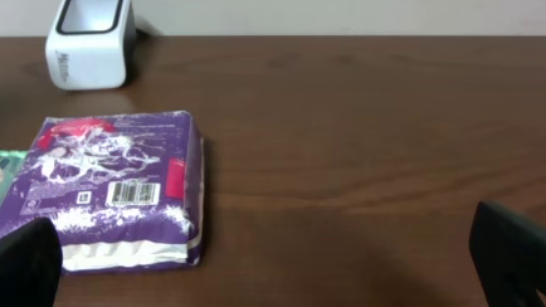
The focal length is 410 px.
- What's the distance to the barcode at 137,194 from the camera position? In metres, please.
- Around 0.254 metres.
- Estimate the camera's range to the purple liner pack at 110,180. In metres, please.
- Roughly 0.263 metres from the viewpoint.
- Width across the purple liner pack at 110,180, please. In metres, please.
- That'd be about 0.125 metres.
